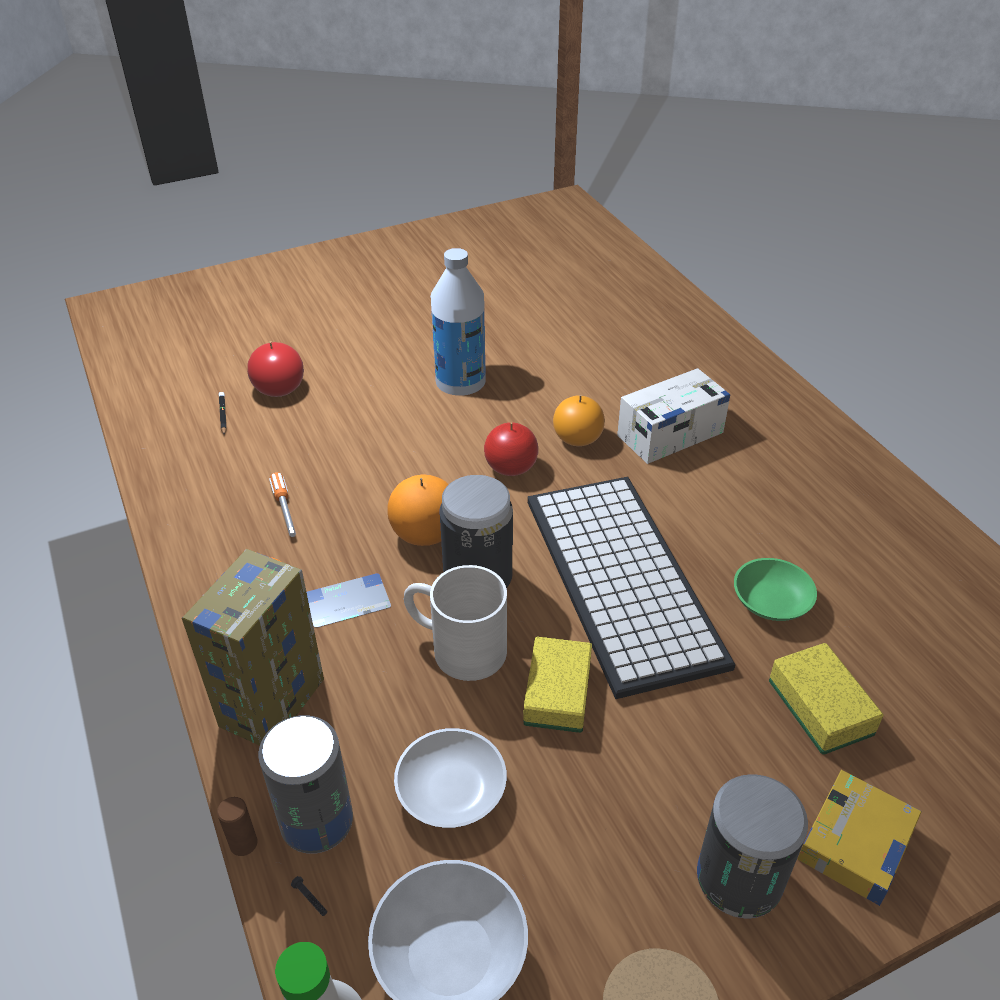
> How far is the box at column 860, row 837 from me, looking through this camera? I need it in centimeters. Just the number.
87
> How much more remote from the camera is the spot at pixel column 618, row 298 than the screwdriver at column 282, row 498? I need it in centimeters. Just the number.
35
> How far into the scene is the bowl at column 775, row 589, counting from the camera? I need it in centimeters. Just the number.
111
